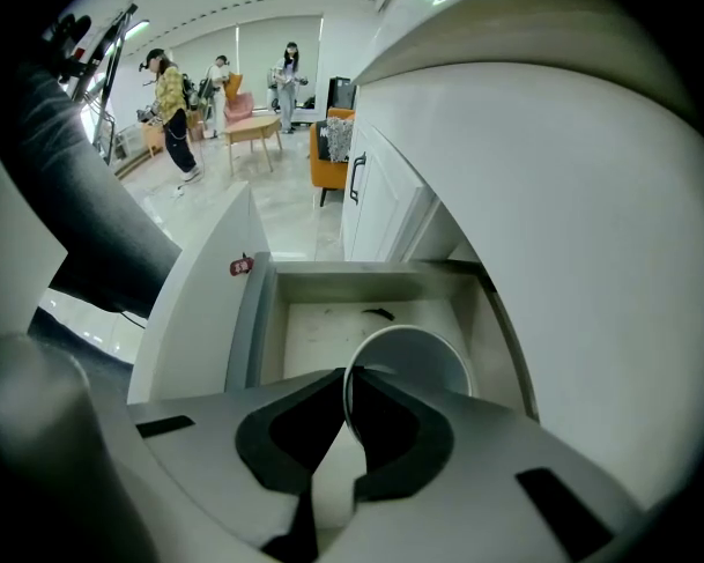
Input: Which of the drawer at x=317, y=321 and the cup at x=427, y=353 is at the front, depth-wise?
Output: the cup
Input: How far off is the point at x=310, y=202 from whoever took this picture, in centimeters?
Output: 119.8 cm
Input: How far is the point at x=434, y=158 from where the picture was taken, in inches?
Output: 4.1 in
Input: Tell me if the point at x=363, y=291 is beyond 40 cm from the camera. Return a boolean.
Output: false
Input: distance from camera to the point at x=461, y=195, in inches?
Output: 3.2 in
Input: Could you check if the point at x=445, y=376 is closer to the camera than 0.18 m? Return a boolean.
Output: true
